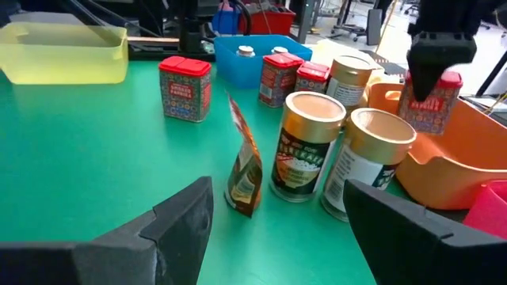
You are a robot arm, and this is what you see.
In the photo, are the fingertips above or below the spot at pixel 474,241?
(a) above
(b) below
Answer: (a) above
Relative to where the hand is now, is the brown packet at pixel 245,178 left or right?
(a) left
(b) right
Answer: (a) left
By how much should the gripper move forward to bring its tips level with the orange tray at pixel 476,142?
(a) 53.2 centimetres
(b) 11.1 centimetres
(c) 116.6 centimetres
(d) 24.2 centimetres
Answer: (d) 24.2 centimetres
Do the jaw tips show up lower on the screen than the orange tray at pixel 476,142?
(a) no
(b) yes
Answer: (b) yes
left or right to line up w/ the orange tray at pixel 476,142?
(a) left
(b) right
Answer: (b) right
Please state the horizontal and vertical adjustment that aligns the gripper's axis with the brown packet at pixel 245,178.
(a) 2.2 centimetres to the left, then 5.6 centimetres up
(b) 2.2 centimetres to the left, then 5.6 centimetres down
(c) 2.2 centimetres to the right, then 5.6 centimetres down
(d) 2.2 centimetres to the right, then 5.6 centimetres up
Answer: (b) 2.2 centimetres to the left, then 5.6 centimetres down
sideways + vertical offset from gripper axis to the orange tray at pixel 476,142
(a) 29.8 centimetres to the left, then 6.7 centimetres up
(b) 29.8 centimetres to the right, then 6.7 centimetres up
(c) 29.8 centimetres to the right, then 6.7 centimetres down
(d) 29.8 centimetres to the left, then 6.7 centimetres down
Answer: (c) 29.8 centimetres to the right, then 6.7 centimetres down
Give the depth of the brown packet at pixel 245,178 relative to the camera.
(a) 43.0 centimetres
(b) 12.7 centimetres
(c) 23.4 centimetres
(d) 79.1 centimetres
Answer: (c) 23.4 centimetres
